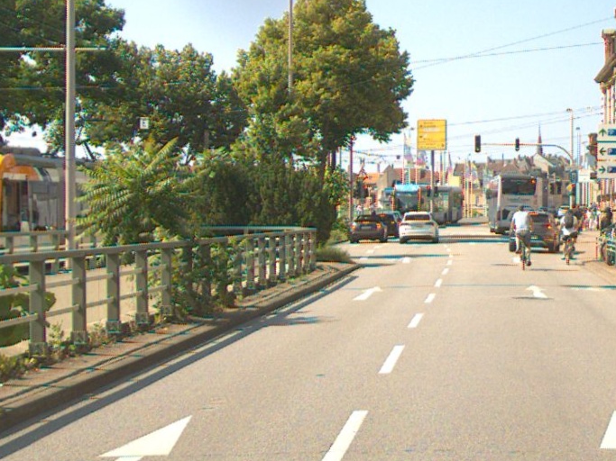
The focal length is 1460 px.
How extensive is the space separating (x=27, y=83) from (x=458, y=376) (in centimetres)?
6362

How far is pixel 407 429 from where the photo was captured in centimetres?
1075

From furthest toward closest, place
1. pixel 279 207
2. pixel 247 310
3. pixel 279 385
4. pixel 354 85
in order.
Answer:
pixel 354 85 > pixel 279 207 > pixel 247 310 > pixel 279 385

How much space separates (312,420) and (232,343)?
7.99m

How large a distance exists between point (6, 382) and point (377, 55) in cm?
5874

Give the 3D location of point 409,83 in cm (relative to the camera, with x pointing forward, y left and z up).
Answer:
(7405, -517, 716)

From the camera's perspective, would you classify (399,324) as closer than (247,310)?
Yes

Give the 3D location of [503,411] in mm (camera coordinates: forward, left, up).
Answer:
(11632, -1563, -1390)

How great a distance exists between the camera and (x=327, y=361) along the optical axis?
16211 mm

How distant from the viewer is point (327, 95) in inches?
2758

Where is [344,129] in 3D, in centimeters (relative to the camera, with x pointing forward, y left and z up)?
(7347, -187, 485)

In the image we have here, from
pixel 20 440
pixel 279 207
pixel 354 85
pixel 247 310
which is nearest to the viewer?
pixel 20 440

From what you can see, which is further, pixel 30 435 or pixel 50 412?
pixel 50 412

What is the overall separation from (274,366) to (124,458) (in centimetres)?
605

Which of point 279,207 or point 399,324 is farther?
point 279,207

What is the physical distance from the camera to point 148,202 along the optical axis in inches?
907

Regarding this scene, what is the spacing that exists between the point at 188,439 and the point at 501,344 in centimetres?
781

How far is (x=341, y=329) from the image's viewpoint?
830 inches

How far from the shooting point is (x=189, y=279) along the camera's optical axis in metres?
21.6

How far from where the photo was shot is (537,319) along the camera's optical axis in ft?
72.8

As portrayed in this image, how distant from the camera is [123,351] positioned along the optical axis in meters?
17.1

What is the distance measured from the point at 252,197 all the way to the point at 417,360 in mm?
29674

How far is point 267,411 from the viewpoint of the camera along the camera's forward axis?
12033 millimetres
